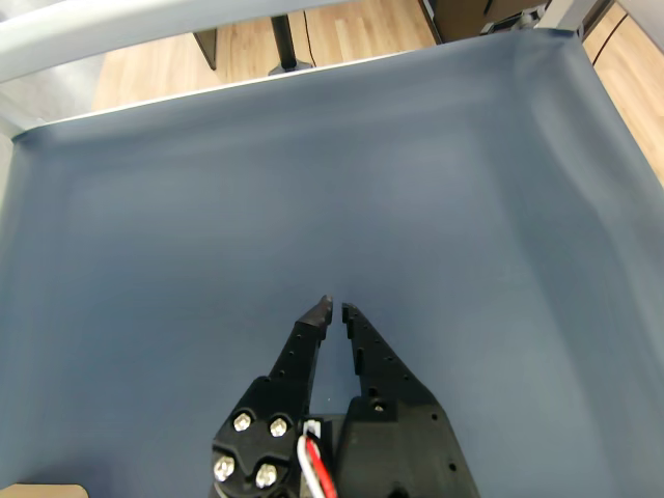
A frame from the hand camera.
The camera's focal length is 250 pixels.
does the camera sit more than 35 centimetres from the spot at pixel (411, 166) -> no
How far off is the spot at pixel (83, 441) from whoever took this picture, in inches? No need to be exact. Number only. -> 7
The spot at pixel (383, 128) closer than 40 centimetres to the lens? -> yes
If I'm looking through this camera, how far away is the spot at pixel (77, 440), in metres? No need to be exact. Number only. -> 0.17
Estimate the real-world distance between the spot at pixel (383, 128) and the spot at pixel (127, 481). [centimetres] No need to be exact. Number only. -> 32
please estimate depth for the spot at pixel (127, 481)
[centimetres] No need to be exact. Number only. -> 16
